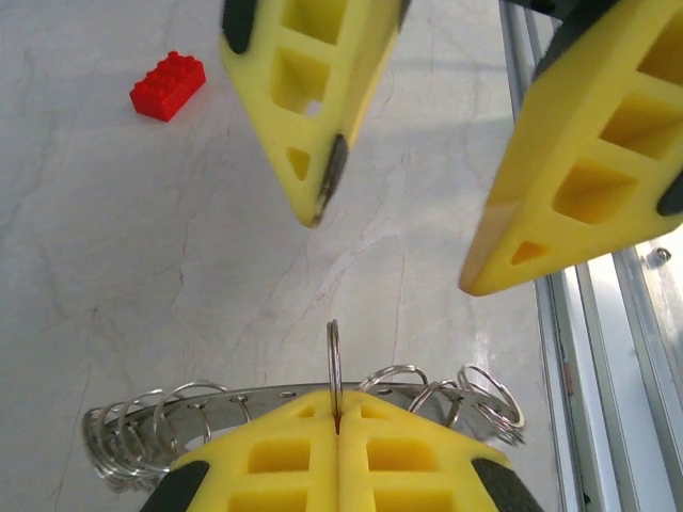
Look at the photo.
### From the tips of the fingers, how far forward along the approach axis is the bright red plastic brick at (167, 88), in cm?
30 centimeters.

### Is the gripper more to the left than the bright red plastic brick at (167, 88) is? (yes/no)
No.

